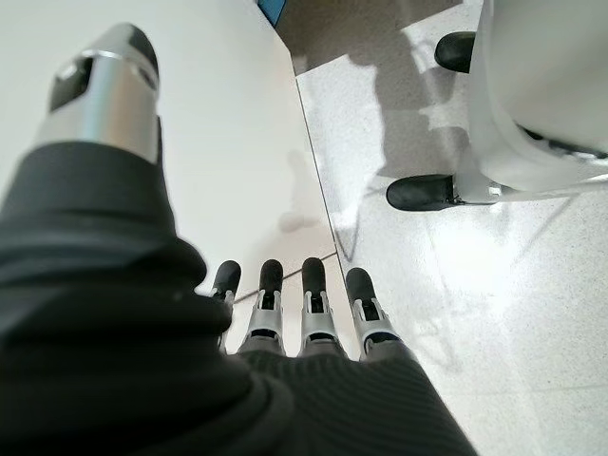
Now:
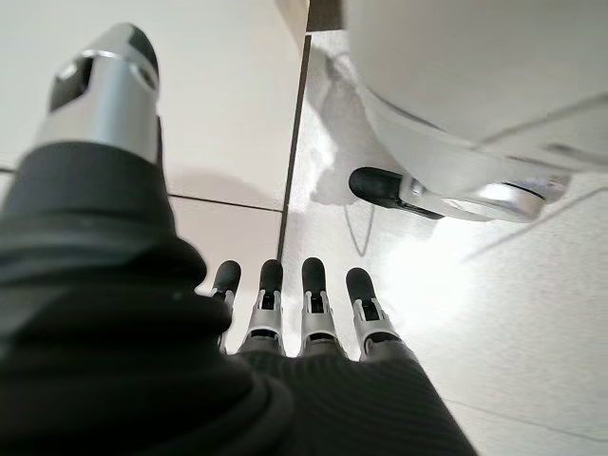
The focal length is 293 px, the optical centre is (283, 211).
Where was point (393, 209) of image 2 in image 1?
[444, 210]
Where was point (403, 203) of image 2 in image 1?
[455, 201]
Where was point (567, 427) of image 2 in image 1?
out of view
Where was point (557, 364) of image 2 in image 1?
out of view
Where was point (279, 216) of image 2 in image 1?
[337, 257]
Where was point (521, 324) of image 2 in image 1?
out of view
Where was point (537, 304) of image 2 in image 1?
out of view
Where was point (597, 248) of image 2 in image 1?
out of view
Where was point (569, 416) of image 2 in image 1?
out of view
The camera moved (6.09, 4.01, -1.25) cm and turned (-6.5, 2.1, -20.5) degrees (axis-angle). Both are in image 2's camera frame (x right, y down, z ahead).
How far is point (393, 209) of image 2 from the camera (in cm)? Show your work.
In image 1: (444, 210)
Lens distortion: small
With the camera's turn undone = (444, 210) rotated by (6.5, -2.1, 20.5) degrees = (426, 231)
Disparity in x = 426 - 393 = 33 px
Pixels from centre = 426 - 283 = 143 px
Depth = (focal length * move right - pixels from centre * move ahead) / disparity = (293 * 6.09 - 143 * (-1.25)) / 33 = (1784.37 - (-178.75)) / 33 = 1963.12 / 33 = 59.5 cm
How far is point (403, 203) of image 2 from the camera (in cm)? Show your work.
In image 1: (455, 201)
Lens distortion: small
With the camera's turn undone = (455, 201) rotated by (6.5, -2.1, 20.5) degrees = (439, 227)
Disparity in x = 439 - 403 = 36 px
Pixels from centre = 439 - 283 = 156 px
Depth = (focal length * move right - pixels from centre * move ahead) / disparity = (293 * 6.09 - 156 * (-1.25)) / 36 = (1784.37 - (-195)) / 36 = 1979.37 / 36 = 55.0 cm
